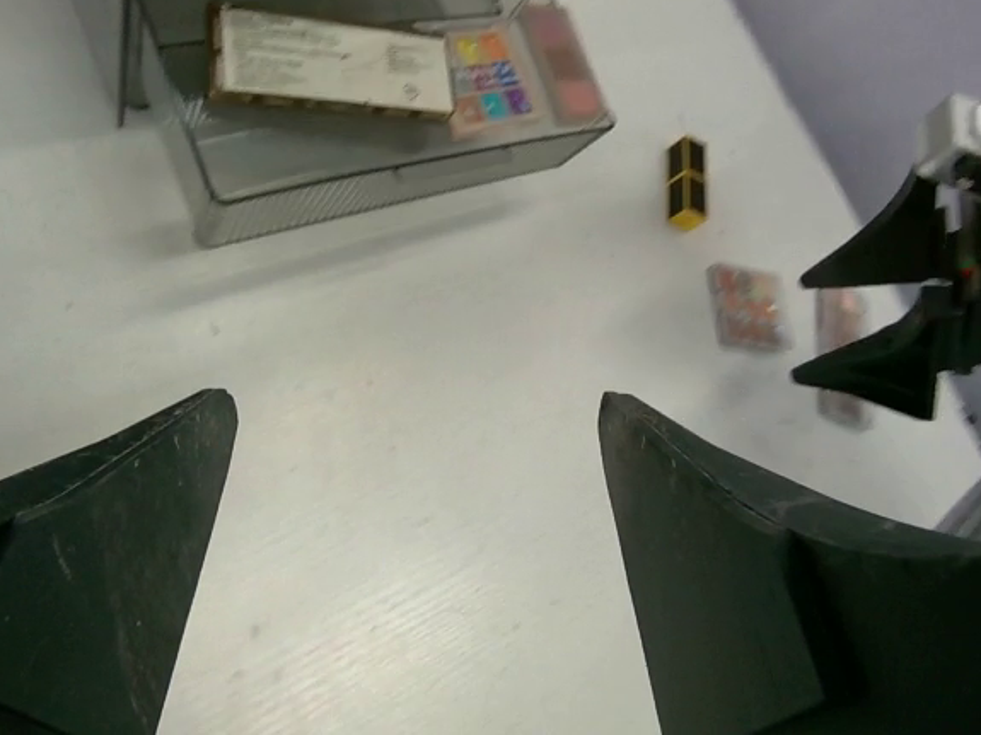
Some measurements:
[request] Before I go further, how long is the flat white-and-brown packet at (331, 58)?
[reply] 0.126 meters
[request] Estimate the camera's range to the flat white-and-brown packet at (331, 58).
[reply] 0.344 meters
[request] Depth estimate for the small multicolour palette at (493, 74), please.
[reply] 0.412 meters
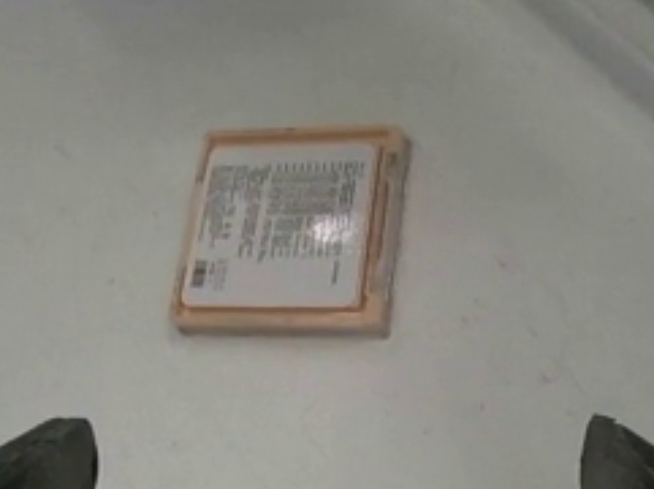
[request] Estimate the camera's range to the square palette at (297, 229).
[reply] 0.340 meters
